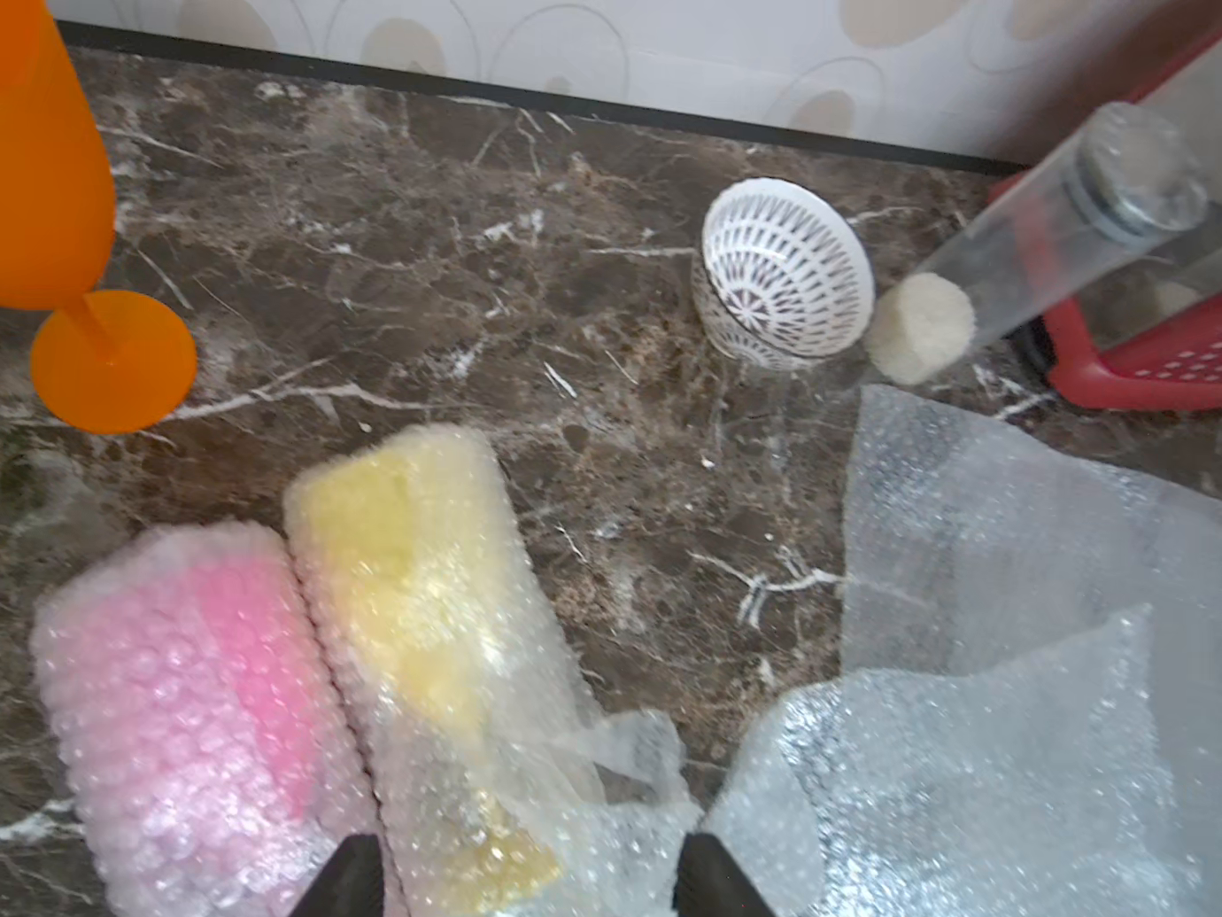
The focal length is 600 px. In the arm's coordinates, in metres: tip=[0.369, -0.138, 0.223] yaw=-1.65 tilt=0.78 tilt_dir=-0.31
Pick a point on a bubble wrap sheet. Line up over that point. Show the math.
Bubble wrap sheet: pixel (1004, 540)
Where the gripper would land: (449, 785)
Offset right in the image ≈ 0.368 m
Offset up in the image ≈ 0.126 m
Image right, in the arm's axes = (cos(yaw), sin(yaw)) = (cos(-1.65), sin(-1.65)) = (-0.079, -0.997)
Image up, in the arm's axes = (-sin(yaw), cos(yaw)) = (0.997, -0.079)
Move = offset right × image right + offset up × image up = 0.368 × (-0.079, -0.997) + 0.126 × (0.997, -0.079) = (0.097, -0.377) m
New position = tip + move = (0.369, -0.138) + (0.097, -0.377) = (0.466, -0.515) m
Length of the move = √(0.097² + (-0.377)²) = 0.389 m
Lined up before moving (within 0.02 m)? 0.389 ≥ 0.02, so no
